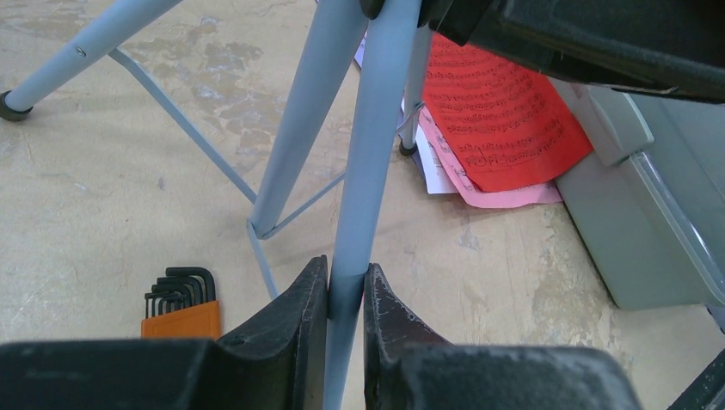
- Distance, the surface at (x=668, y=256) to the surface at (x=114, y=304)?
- ~19.7 inches
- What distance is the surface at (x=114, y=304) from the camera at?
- ~10.0 inches
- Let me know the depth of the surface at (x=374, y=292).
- ~4.1 inches
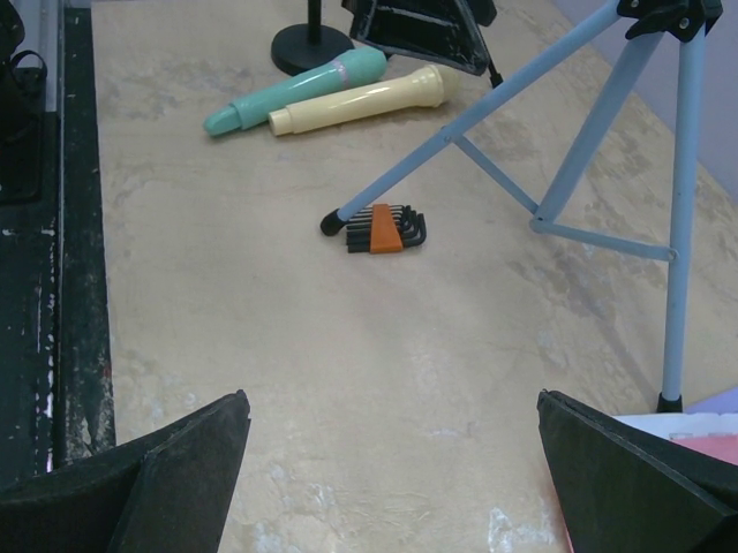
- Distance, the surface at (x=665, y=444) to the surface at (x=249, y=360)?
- ~14.1 inches
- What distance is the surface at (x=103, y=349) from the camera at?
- ~16.2 inches
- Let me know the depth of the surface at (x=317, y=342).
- ~16.9 inches
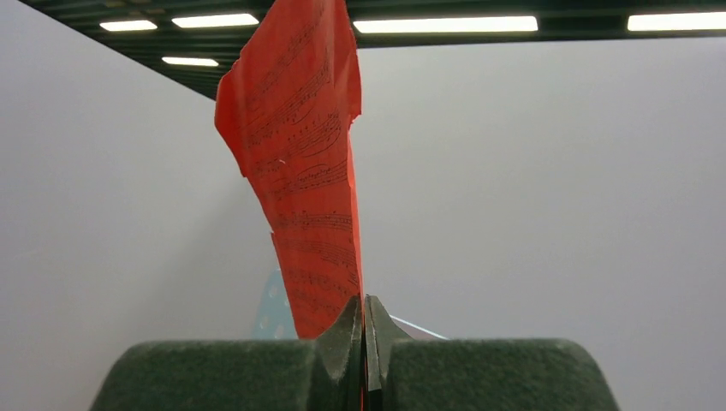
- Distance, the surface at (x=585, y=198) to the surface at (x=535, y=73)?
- ~9.9 inches
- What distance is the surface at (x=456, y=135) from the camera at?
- ~27.8 inches
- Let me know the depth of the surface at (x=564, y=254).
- ~22.3 inches
